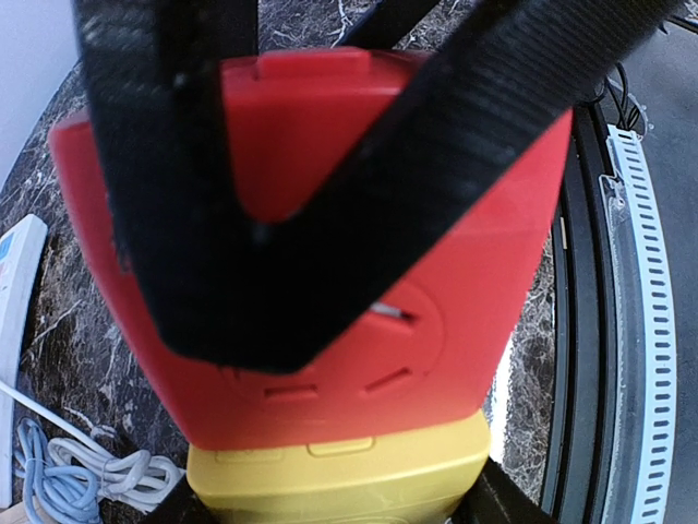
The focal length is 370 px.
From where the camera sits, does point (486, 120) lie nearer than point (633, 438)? yes
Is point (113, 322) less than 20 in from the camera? yes
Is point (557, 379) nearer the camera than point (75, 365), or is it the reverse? point (557, 379)
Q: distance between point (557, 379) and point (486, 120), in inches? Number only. 10.8
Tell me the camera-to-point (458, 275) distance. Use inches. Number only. 1.7
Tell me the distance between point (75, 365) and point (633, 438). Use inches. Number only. 19.1
